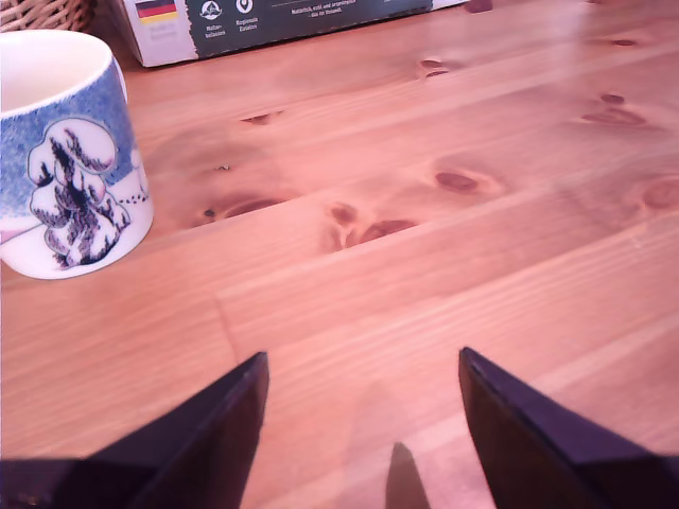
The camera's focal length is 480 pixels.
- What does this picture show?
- A wooden tabletop with dark knots is seen past two dark gripper fingers, with a blue and white mug decorated with a snowy scene on the left and part of a box and a wicker basket at the back.
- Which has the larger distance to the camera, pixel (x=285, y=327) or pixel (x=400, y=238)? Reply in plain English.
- That would be pixel (x=400, y=238).
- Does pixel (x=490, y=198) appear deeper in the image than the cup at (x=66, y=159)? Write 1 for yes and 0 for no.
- 1
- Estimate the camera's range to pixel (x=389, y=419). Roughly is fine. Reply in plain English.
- I'd say 17 centimetres.
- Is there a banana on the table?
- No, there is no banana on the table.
